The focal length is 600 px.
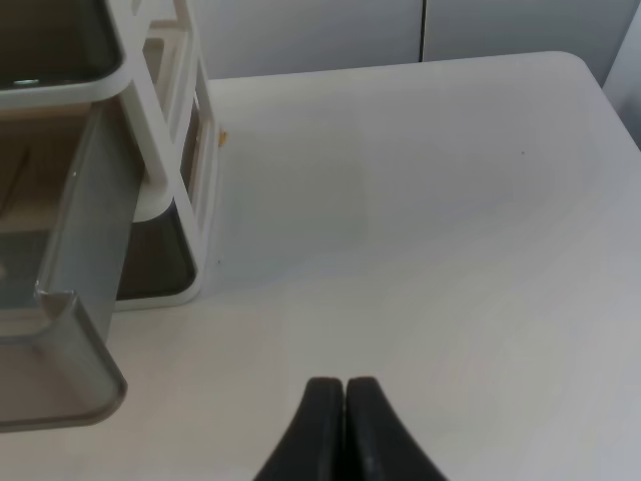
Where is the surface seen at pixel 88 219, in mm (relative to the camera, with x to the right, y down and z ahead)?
(-114, -12, 301)

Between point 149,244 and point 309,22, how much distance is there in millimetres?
389

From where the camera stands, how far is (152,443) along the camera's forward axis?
392mm

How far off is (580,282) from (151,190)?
31.3 cm

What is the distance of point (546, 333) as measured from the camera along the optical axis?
423 millimetres

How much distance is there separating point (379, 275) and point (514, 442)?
0.155m

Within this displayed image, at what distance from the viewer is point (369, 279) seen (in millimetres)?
467

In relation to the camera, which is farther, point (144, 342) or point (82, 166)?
point (144, 342)

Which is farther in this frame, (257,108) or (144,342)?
(257,108)

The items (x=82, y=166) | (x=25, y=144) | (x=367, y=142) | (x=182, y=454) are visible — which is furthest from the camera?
(x=367, y=142)

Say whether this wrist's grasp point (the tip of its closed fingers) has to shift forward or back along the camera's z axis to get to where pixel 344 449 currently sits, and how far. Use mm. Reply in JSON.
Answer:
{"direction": "back", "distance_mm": 20}

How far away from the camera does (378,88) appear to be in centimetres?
63.6

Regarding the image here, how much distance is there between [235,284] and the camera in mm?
474

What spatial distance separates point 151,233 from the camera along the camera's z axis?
40.4cm

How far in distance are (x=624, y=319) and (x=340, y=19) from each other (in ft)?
1.464

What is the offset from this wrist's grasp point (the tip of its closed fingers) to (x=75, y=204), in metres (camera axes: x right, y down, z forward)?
(-0.119, -0.050, 0.167)

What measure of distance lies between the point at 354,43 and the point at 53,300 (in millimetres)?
547

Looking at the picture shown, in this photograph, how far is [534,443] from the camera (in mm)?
371

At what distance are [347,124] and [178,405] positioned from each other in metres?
0.321

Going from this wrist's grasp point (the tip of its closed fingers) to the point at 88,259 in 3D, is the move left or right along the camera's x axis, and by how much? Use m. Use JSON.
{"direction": "left", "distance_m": 0.117}

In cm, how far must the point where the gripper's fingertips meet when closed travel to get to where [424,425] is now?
28.5

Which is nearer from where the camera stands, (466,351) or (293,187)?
(466,351)

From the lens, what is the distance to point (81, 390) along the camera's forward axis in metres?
0.280

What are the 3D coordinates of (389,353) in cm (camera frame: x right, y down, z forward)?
(4.9, 7.6, 42.2)

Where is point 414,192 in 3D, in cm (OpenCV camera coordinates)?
(8.4, -4.6, 52.7)

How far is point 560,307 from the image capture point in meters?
0.436

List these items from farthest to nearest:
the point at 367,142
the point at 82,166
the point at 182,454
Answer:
the point at 367,142, the point at 182,454, the point at 82,166
